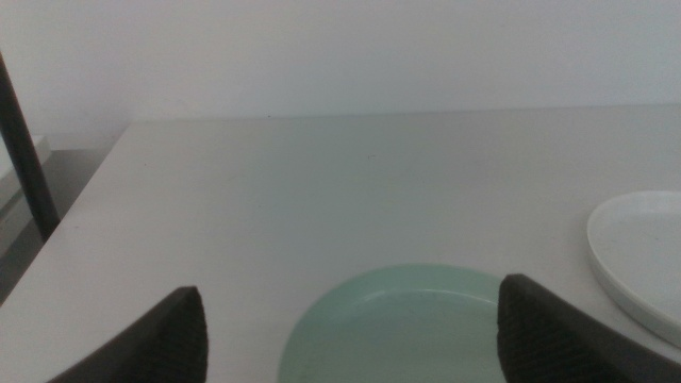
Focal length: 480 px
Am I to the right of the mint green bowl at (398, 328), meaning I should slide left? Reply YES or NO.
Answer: NO
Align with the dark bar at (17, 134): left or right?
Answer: Left, no doubt.
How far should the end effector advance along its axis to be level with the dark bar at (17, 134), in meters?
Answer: Close to 0.297 meters.
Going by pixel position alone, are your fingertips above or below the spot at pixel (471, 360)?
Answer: In the camera image, the fingertips are above the spot at pixel (471, 360).
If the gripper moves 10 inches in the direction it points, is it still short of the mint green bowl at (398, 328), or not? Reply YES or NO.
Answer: NO
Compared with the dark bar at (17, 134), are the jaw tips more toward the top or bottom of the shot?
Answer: The jaw tips are closer to the bottom edge than the dark bar at (17, 134).
